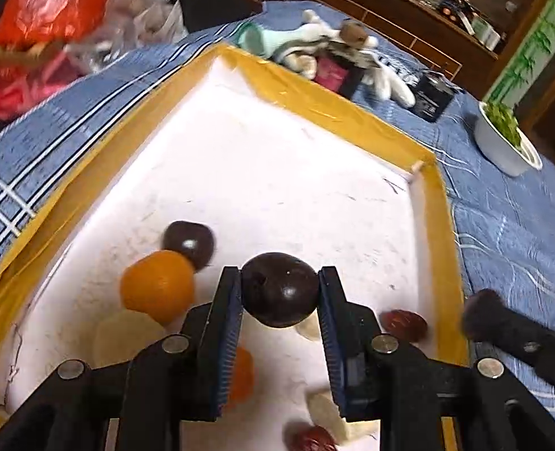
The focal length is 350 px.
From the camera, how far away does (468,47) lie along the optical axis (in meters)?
0.98

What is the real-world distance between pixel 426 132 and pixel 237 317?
39.5 cm

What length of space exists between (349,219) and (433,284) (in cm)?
8.2

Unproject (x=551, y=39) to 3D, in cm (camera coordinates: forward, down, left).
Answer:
(92.1, -70.2, -110.4)

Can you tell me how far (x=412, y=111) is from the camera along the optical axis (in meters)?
0.45

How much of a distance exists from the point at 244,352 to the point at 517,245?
364 millimetres

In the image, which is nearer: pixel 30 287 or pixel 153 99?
pixel 30 287

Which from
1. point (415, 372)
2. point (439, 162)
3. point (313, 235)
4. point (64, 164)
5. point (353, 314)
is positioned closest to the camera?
point (415, 372)

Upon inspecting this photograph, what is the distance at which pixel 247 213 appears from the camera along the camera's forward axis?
22.9 centimetres

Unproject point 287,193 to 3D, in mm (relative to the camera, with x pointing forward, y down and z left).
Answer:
(255, -23, -7)

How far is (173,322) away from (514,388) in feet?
0.44

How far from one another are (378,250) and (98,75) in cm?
26.3

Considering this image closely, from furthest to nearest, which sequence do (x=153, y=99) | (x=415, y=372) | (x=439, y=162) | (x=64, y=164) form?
(x=439, y=162), (x=153, y=99), (x=64, y=164), (x=415, y=372)

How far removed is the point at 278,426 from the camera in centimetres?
15.4

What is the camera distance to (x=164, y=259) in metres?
0.15

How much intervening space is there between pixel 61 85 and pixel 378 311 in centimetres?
70.5

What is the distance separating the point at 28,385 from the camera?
4.58 inches

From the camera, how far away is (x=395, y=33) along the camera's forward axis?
1034 mm

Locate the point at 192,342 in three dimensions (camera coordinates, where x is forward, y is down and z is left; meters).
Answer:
(0.084, 0.030, 0.022)

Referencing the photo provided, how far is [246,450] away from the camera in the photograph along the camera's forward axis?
0.14 meters

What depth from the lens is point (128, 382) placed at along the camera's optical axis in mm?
66

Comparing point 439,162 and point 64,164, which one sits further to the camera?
point 439,162

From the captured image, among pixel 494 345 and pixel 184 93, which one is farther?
pixel 184 93
